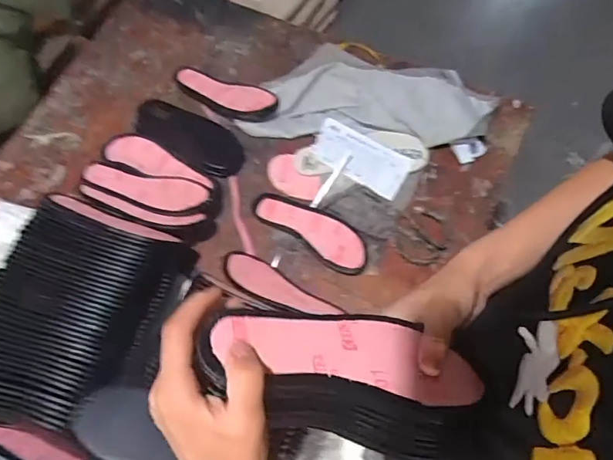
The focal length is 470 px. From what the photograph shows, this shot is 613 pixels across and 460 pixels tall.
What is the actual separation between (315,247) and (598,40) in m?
1.54

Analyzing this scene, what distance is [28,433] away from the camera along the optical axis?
2.252ft

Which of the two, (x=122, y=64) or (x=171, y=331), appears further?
(x=122, y=64)

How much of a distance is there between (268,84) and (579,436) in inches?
33.04

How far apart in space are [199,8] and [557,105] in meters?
1.45

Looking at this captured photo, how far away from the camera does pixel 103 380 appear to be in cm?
66.5

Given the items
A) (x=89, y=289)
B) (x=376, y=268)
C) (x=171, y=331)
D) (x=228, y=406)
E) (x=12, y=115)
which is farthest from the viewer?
(x=12, y=115)

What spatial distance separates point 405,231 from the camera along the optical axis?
820 mm

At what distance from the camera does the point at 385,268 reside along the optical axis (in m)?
0.81

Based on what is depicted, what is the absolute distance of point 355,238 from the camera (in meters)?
0.81

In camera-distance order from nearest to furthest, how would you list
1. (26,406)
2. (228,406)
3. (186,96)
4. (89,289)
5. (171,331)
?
(228,406) → (171,331) → (26,406) → (89,289) → (186,96)

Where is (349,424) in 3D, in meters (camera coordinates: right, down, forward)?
(0.034, 0.151, 0.368)

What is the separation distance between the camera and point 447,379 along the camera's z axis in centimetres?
36.6

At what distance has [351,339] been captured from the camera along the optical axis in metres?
0.36

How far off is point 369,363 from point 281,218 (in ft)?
1.64

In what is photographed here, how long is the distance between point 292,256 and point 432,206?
0.26 m

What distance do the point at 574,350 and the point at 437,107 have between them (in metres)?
0.69

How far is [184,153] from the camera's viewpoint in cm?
90.8

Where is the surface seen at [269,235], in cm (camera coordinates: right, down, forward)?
(-6.5, 1.0, 83.8)

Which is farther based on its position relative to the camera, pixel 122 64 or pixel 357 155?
pixel 122 64

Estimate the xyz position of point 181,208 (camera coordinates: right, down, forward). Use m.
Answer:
(-0.210, -0.036, 0.800)

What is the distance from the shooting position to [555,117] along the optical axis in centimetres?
184.5

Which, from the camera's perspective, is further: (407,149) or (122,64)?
(122,64)
